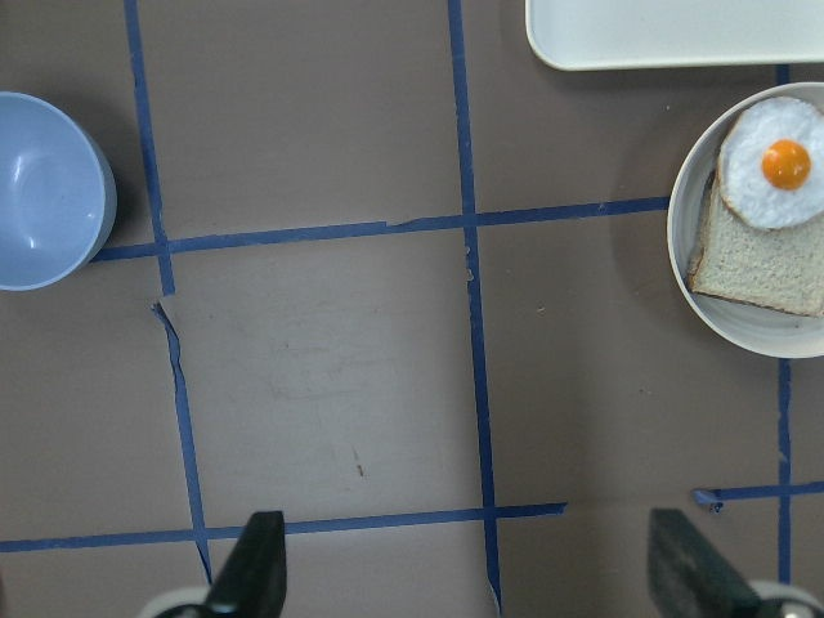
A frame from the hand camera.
Input: If the robot turned its wrist camera as little as possible so that the fried egg @ (770, 160) just slipped out of view, would it turn right or left?
Output: Left.
Input: Of the two upright gridlines in a rule-of-thirds overlay, which one, right or left, is closer to the fried egg @ (770, 160)?
Output: Right.
